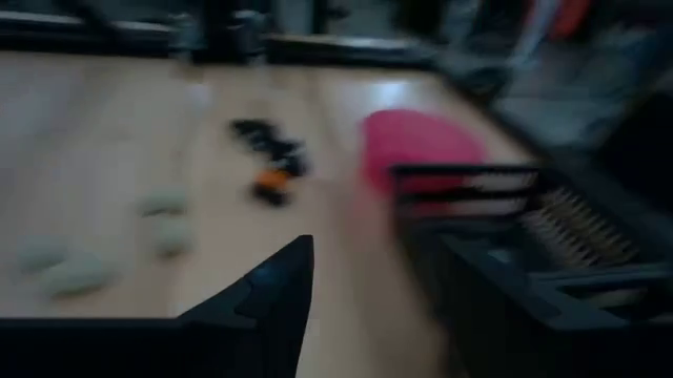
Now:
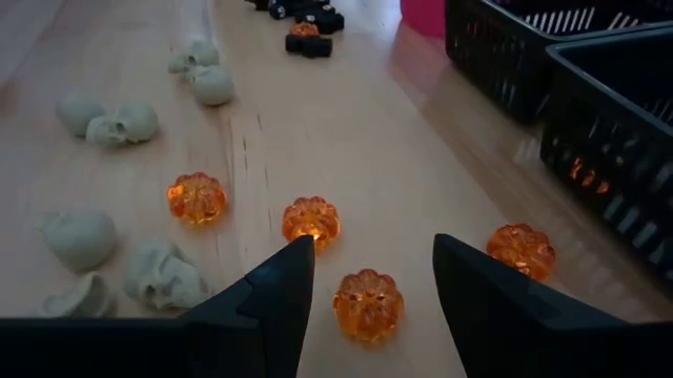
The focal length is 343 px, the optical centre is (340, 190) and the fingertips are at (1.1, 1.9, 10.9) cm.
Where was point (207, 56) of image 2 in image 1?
[174, 201]
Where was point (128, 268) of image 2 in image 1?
out of view
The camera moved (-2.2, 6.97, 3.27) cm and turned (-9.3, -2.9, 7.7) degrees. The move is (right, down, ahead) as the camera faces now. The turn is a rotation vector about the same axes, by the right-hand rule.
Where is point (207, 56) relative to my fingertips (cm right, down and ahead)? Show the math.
Same point in image 1: (174, 201)
Lens distortion: small
With the camera's turn undone = (174, 201) rotated by (9.3, 2.9, -7.7) degrees = (194, 166)
Parallax in y = 166 - 56 = 110 px
Pixels from centre = 166 - 190 = -24 px
Depth = (focal length · move down - pixels from centre · move ahead) / parallax = (343 · 6.97 - (-24) · 3.27) / 110 = (2390.71 - (-78.48)) / 110 = 2469.19 / 110 = 22.4 cm
Right of the camera = (x - centre x) · depth / focal length = (207 - 340) · 22.4 / 343 = -8.7 cm
Down from the camera = (y - centre y) · depth / focal length = (56 - 190) · 22.4 / 343 = -8.8 cm
Offset = (right, down, depth) - fingertips = (-8.7, -8.8, 22.4) - (1.1, 1.9, 10.9) = (-9.8, -10.7, 11.5) cm
Would closing now pinch that exact spot? no
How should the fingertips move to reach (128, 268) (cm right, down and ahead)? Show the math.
Same point in image 1: out of view, so can't triangulate
Estimated depth ≈ 11.3 cm
Right of the camera = (x - centre x) · depth / focal length = (128 - 340) · 11.3 / 343 = -7.0 cm
Down from the camera = (y - centre y) · depth / focal length = (268 - 190) · 11.3 / 343 = 2.6 cm
Offset = (right, down, depth) - fingertips = (-7.0, 2.6, 11.3) - (1.1, 1.9, 10.9) = (-8.1, 0.7, 0.4) cm
Would closing now pinch that exact spot? no
